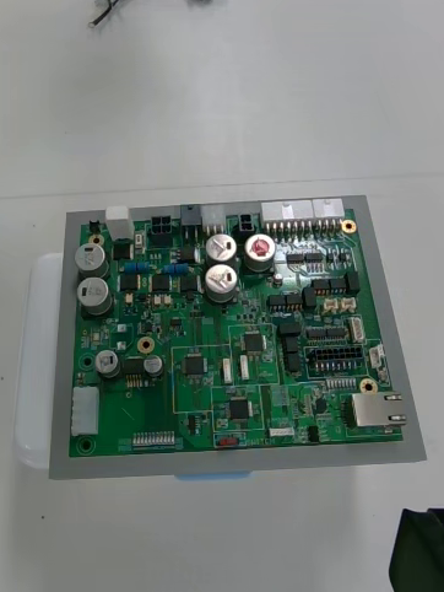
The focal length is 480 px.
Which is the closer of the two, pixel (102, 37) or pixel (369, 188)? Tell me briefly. From the camera's viewpoint, the closer of pixel (102, 37) and pixel (369, 188) is pixel (369, 188).
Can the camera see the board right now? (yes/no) Yes.
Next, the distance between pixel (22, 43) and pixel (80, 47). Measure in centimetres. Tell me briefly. The distance of pixel (22, 43) from pixel (80, 47) is about 7.5 cm.
